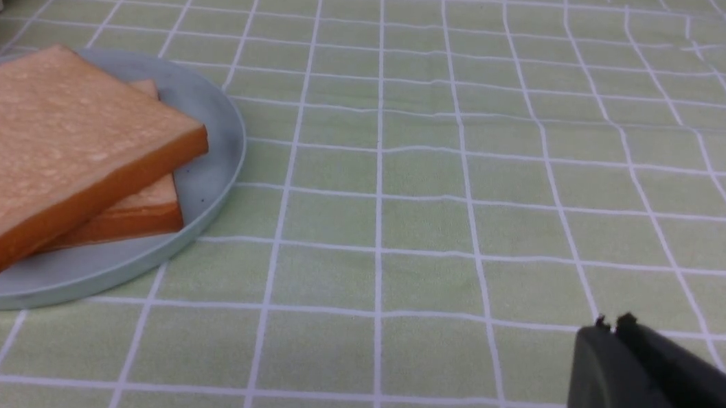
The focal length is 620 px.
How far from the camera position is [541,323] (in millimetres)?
267

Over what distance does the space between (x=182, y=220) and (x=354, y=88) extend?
0.159 meters

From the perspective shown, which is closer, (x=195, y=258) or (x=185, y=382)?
(x=185, y=382)

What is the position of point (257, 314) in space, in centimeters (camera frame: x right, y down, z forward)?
(-4.4, 4.7, 26.1)

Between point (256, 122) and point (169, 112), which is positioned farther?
point (256, 122)

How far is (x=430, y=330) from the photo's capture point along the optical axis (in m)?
0.261

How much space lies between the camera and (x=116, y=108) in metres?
0.303

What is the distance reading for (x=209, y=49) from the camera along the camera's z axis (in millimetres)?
425

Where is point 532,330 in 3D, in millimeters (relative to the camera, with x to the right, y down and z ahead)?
(72, 54, 264)

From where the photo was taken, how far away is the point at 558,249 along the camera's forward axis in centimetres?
30.3

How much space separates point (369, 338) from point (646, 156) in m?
0.215

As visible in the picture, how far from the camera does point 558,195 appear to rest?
33.4 cm

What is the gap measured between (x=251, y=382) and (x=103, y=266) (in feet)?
0.289

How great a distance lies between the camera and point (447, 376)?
245mm

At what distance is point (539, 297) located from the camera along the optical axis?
0.279m

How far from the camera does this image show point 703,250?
1.019 ft

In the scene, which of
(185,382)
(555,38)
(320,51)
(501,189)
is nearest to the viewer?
(185,382)

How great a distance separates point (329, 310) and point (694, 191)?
22.0 cm

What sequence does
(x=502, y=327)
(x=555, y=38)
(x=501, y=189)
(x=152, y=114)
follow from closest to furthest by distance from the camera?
(x=502, y=327) < (x=152, y=114) < (x=501, y=189) < (x=555, y=38)

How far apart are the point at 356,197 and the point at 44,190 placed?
142mm

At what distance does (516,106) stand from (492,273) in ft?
0.497

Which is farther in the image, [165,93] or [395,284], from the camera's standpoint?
[165,93]

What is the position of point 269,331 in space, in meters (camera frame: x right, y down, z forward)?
(-0.038, 0.053, 0.255)
